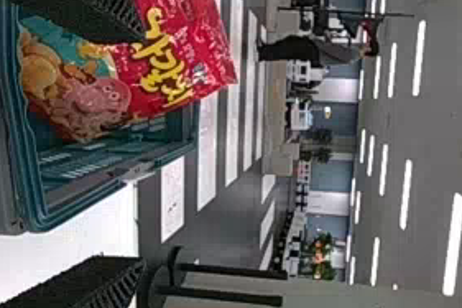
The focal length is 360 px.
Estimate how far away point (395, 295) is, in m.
2.908
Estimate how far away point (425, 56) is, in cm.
584.6
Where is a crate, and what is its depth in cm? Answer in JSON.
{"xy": [64, 173], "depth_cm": 31.4}
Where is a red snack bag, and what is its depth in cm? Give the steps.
Position in the image: (176, 66)
Opposite edges: (111, 54), (219, 19)
Size in the image = sqrt((219 - 111)^2 + (54 - 19)^2) = 114 px
Physical size ≈ 12.5 cm
Distance from the camera = focal length * physical size / size in the image = 360 * 12.5 / 114 = 39.5 cm
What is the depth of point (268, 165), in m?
6.912
